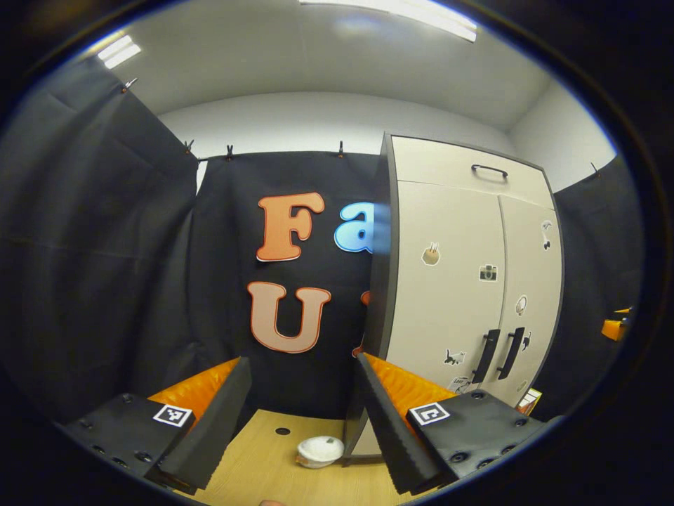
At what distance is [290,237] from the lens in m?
0.920

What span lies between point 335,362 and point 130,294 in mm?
844

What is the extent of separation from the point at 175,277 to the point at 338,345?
74.6 cm

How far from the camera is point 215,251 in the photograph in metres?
0.874

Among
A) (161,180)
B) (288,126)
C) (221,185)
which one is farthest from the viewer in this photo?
(288,126)

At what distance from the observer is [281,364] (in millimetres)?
803

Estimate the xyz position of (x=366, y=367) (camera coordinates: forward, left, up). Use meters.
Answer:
(0.127, -0.022, -0.083)

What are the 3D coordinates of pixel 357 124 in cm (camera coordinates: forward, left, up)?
(121.6, -16.2, 92.9)

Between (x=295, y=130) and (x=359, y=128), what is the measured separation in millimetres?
392

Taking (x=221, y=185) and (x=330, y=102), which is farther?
(x=330, y=102)

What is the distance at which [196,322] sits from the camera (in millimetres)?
777

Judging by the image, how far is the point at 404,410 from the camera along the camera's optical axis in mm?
78

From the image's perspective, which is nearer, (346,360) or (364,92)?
(346,360)

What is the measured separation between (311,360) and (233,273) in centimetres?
53.7

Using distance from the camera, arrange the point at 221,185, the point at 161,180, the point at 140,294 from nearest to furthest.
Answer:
the point at 140,294 < the point at 161,180 < the point at 221,185

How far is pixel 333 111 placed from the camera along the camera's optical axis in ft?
4.070

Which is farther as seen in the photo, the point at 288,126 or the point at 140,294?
the point at 288,126

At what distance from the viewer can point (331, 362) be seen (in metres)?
0.820

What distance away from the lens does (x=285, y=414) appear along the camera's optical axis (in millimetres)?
750

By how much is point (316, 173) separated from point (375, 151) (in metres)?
0.431

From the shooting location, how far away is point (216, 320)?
807 millimetres

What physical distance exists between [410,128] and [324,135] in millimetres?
603

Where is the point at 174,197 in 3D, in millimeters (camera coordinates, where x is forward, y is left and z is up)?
(777, 708, 289)
